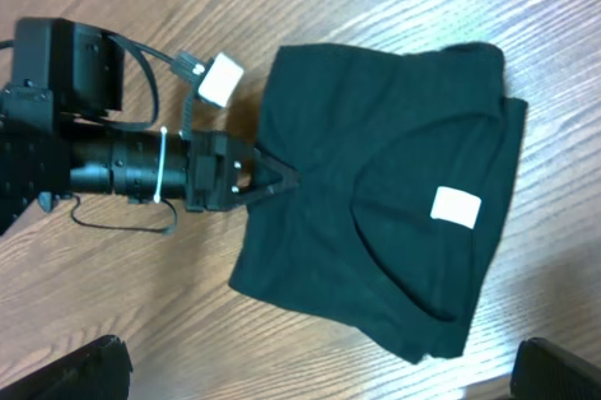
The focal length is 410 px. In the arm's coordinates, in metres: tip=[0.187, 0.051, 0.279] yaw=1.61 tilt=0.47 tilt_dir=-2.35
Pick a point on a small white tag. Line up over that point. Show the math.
Small white tag: pixel (456, 207)
Where the gripper would land: (429, 220)
Error right in the picture ≈ 0.022 m
Error up in the picture ≈ 0.012 m
Picture right, in the arm's axes = (cos(yaw), sin(yaw)) = (cos(1.61), sin(1.61)) = (-0.039, 0.999)
Picture up, in the arm's axes = (-sin(yaw), cos(yaw)) = (-0.999, -0.039)
Move = error right × picture right + error up × picture up = 0.022 × (-0.039, 0.999) + 0.012 × (-0.999, -0.039) = (-0.013, 0.022) m
Target = tip + move = (0.187, 0.051) + (-0.013, 0.022) = (0.174, 0.073) m
Length of the move = √((-0.013)² + 0.022²) = 0.026 m
Lined up already (within 0.02 m)? 0.026 ≥ 0.02, so no
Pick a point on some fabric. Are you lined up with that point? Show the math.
Fabric: pixel (391, 126)
Where the gripper would land: (429, 220)
Error right in the picture ≈ -0.033 m
Error up in the picture ≈ 0.079 m
Picture right, in the arm's axes = (cos(yaw), sin(yaw)) = (cos(1.61), sin(1.61)) = (-0.039, 0.999)
Picture up, in the arm's axes = (-sin(yaw), cos(yaw)) = (-0.999, -0.039)
Move = error right × picture right + error up × picture up = -0.033 × (-0.039, 0.999) + 0.079 × (-0.999, -0.039) = (-0.078, -0.036) m
Target = tip + move = (0.187, 0.051) + (-0.078, -0.036) = (0.109, 0.015) m
Length of the move = √((-0.078)² + (-0.036)²) = 0.086 m
Lined up (within 0.02 m)? 0.086 ≥ 0.02, so no
